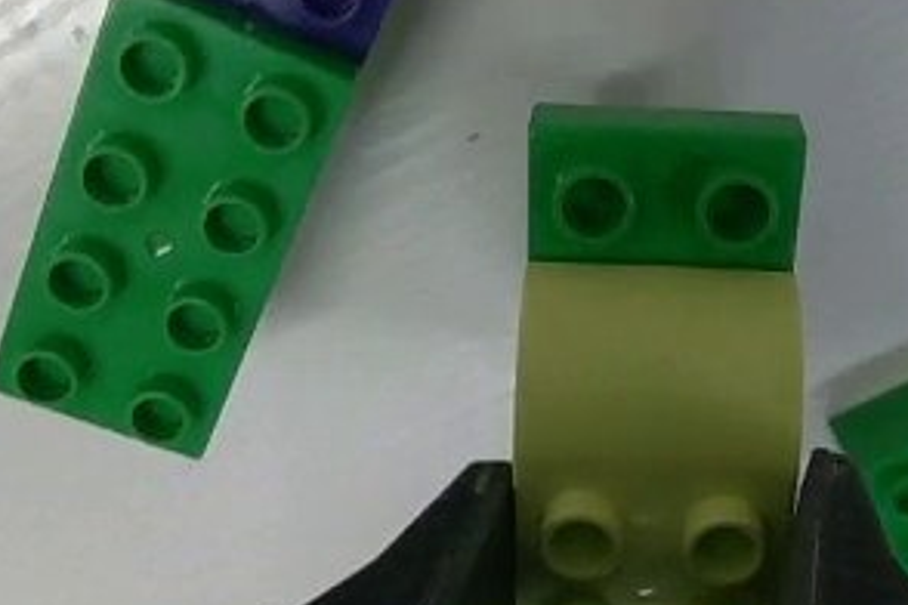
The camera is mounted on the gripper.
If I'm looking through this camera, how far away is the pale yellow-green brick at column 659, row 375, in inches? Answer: The camera is 5.3in from the pale yellow-green brick at column 659, row 375.
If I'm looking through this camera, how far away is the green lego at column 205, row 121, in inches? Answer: The camera is 6.2in from the green lego at column 205, row 121.
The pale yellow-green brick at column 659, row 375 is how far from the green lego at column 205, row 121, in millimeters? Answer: Just about 70mm.
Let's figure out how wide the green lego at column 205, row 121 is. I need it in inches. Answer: Probably around 1.2in.
